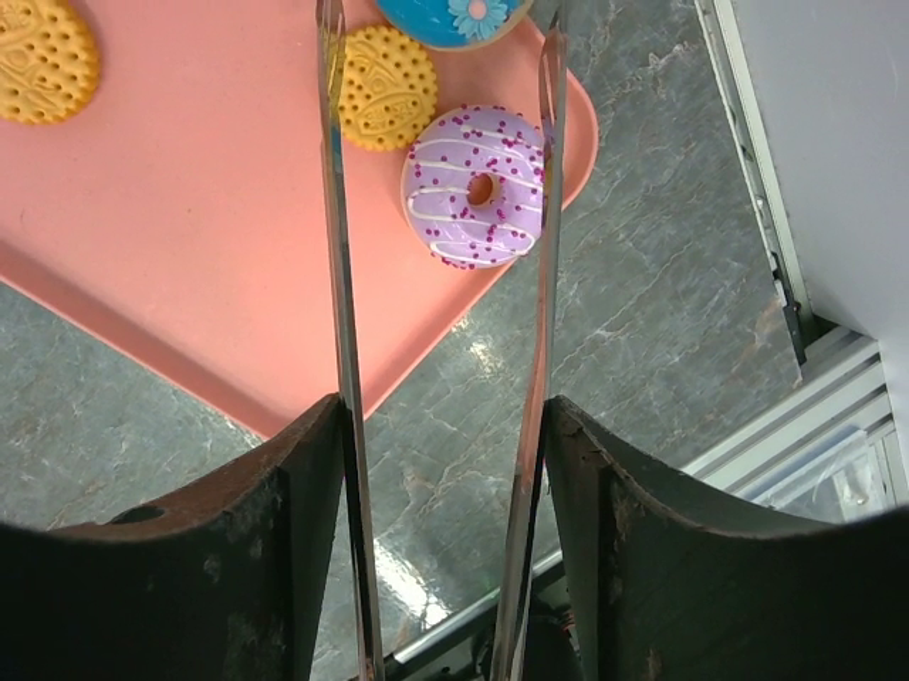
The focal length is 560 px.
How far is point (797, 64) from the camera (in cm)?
28.1
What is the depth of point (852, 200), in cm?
31.0
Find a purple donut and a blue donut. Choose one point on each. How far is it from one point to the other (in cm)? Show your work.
Purple donut: pixel (452, 206), depth: about 22.8 cm
Blue donut: pixel (446, 24), depth: about 20.1 cm
Offset across the image: about 6.0 cm
Depth offset = 22.8 - 20.1 = 2.7 cm
Distance = sqrt(offset across the image^2 + depth offset^2) = sqrt(6.0^2 + 2.7^2) = 6.6 cm
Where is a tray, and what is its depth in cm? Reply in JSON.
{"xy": [162, 220], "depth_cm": 23.3}
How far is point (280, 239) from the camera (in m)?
0.248
